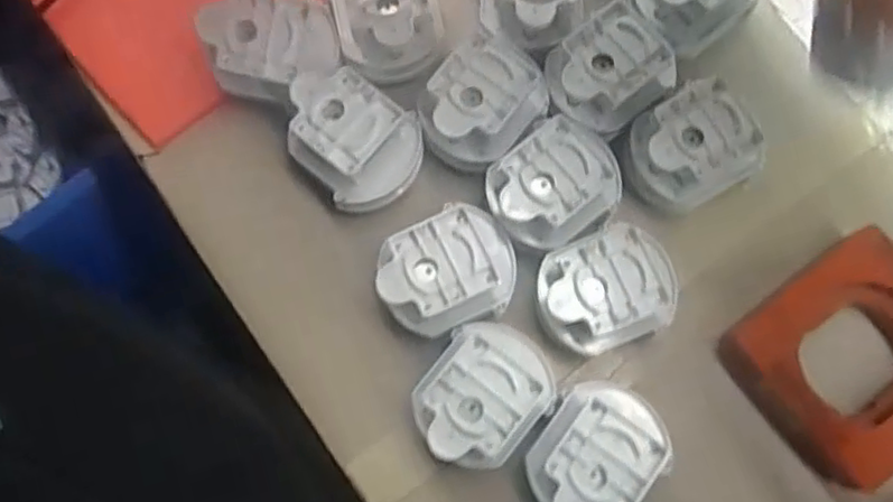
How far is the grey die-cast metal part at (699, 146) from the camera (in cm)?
38.9
